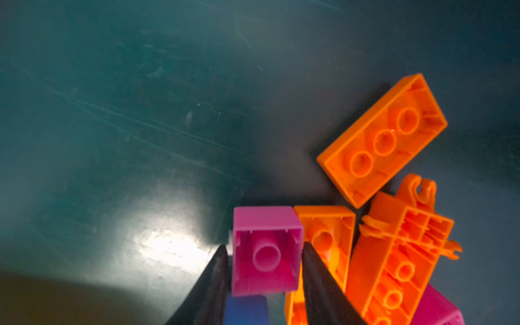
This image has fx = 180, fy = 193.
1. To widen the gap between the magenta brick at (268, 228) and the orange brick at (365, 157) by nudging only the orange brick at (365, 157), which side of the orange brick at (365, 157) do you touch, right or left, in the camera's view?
Left.
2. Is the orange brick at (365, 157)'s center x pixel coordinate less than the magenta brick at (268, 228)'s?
No.
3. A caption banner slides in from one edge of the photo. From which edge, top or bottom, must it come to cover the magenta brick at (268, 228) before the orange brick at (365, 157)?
Bottom.
